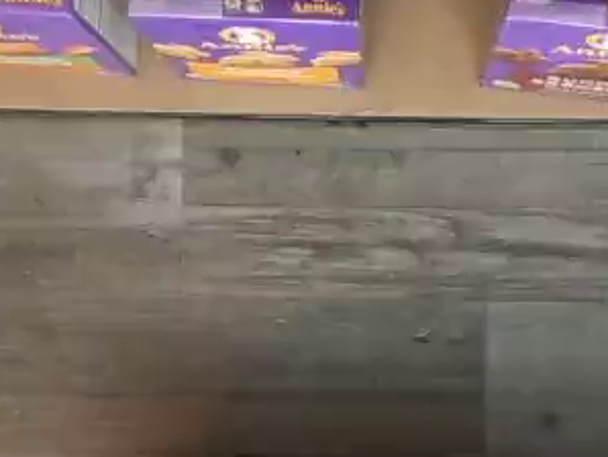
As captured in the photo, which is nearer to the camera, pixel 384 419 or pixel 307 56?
pixel 307 56

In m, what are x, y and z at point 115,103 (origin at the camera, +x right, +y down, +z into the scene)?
(-0.142, -0.094, 0.946)

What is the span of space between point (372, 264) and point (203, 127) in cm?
17.6

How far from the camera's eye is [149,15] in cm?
74.5

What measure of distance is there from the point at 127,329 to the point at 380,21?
1.042 feet

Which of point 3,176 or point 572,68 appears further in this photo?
point 3,176

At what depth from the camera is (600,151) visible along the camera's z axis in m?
0.986

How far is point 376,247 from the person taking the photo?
99.3cm

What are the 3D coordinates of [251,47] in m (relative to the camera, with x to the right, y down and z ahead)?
(-0.033, -0.116, 0.806)

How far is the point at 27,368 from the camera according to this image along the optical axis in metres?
1.005

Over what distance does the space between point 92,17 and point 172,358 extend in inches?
12.28

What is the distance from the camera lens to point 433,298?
3.237 feet

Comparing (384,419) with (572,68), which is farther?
(384,419)

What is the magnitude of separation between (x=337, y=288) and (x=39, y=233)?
246 mm

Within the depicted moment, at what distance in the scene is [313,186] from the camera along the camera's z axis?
1.000 m

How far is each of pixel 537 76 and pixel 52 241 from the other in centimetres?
41.3

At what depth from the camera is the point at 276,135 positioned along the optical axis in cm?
100.4

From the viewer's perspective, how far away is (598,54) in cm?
78.3

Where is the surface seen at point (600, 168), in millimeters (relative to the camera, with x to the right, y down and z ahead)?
(238, -48, 985)

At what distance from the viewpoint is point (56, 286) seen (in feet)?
3.307

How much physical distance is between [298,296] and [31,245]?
221 mm
